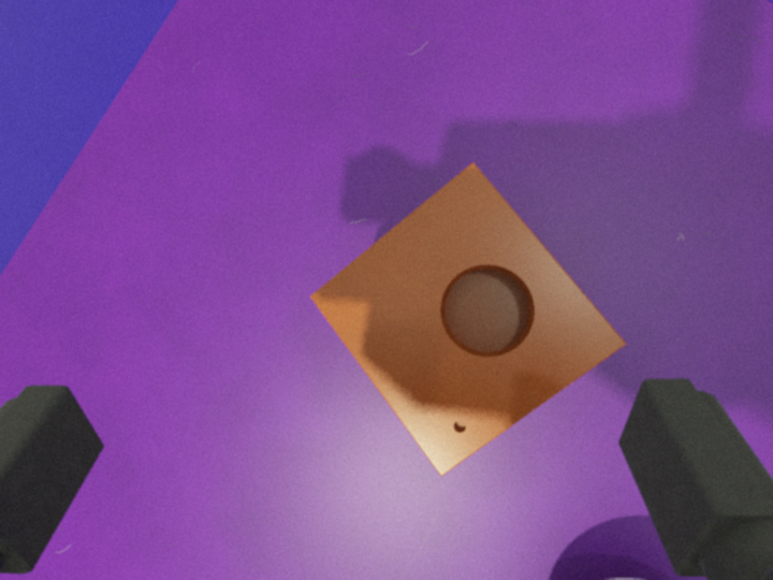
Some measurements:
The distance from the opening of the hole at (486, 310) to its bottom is 19 mm.
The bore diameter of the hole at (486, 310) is 32 mm.
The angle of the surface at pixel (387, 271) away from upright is 90 deg.
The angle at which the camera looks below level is 78 deg.
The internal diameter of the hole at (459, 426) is 4 mm.
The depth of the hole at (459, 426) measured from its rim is 4 mm.
